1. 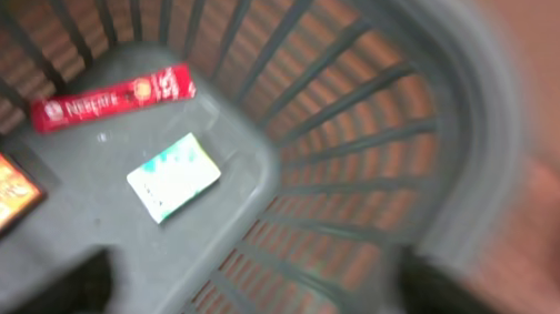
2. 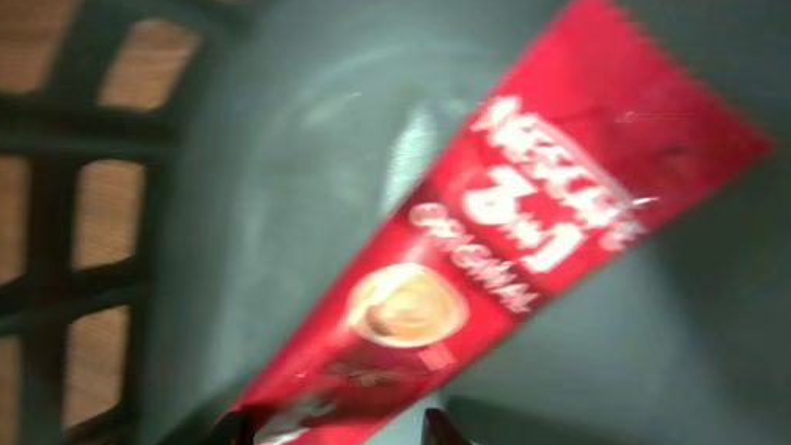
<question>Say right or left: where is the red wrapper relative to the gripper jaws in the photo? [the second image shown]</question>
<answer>Right.</answer>
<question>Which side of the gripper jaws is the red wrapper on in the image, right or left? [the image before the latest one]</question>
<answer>Left.</answer>
